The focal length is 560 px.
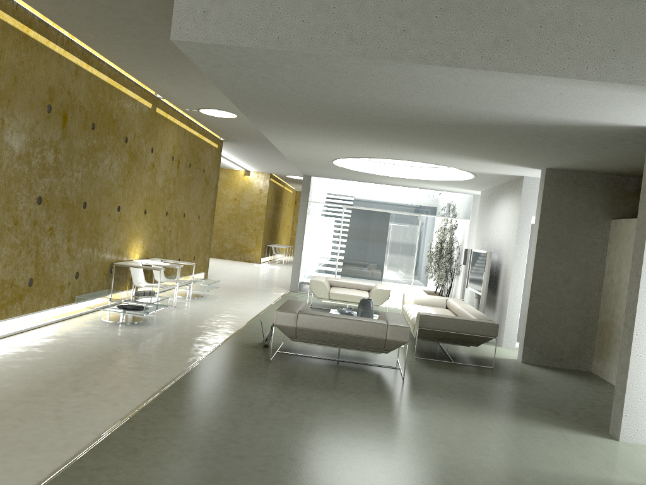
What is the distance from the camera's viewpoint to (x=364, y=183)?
12.9 meters

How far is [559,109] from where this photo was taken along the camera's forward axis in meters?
4.57

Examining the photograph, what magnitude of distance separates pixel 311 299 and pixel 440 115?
7123mm

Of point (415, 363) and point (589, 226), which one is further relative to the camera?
point (589, 226)

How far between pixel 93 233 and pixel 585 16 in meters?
6.20

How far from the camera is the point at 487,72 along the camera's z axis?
12.6ft

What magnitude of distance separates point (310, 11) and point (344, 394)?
3.31 metres

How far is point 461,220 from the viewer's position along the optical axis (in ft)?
45.2

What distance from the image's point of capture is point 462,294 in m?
11.3

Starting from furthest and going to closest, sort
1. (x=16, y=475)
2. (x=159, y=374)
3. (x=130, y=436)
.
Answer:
(x=159, y=374)
(x=130, y=436)
(x=16, y=475)

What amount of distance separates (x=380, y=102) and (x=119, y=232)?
486cm

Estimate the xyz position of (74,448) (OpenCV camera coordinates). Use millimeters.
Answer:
(-1513, 1252, 3411)

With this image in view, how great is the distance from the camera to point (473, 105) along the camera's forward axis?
4773 mm

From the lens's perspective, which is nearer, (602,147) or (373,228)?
(602,147)

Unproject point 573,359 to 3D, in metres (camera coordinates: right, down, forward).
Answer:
(3.44, 1.61, 7.68)

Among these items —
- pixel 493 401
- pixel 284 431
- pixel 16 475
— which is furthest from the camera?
pixel 493 401

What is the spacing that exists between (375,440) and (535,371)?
3.93 metres

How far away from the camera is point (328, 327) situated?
606cm

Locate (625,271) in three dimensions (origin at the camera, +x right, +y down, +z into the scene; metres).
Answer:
(3.81, 0.36, 7.05)

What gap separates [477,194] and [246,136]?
5.31 meters

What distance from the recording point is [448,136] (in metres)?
6.27

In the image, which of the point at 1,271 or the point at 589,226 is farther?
the point at 589,226

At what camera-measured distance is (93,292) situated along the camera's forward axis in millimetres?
7482
